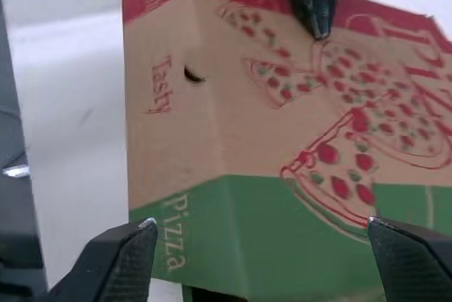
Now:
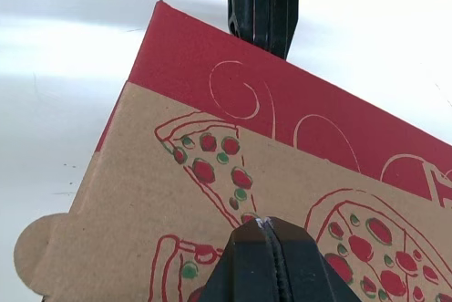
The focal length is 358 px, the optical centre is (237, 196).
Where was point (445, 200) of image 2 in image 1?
[390, 36]
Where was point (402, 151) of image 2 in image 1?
[357, 12]
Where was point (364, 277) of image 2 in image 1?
[351, 75]
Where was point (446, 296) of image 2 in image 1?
[399, 82]
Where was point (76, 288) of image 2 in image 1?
[216, 80]
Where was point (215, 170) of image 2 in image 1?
[254, 29]
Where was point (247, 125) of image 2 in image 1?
[259, 6]
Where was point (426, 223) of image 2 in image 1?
[380, 49]
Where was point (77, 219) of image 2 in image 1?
[201, 53]
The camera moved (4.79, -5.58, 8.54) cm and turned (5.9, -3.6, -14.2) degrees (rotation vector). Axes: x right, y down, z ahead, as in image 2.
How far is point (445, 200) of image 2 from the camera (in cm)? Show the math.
Same point in image 1: (390, 36)
Lens distortion: small
Without the rotation = (390, 36) rotated by (-5.9, 3.6, 14.2) degrees = (442, 118)
Disparity in y = 118 - 200 = -82 px
Pixels from centre = 118 - 196 = -78 px
Depth = (focal length × move down - pixels from centre × move ahead) / disparity = (358 × (-5.58) - (-78) × 8.54) / (-82) = (-1997.64 - (-666.12)) / (-82) = -1331.52 / (-82) = 16.2 cm
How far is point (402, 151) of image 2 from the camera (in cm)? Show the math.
Same point in image 1: (357, 12)
Lens distortion: small
Without the rotation = (357, 12) rotated by (-5.9, 3.6, 14.2) degrees = (414, 88)
Disparity in y = 88 - 151 = -63 px
Pixels from centre = 88 - 196 = -108 px
Depth = (focal length × move down - pixels from centre × move ahead) / disparity = (358 × (-5.58) - (-108) × 8.54) / (-63) = (-1997.64 - (-922.32)) / (-63) = -1075.32 / (-63) = 17.1 cm
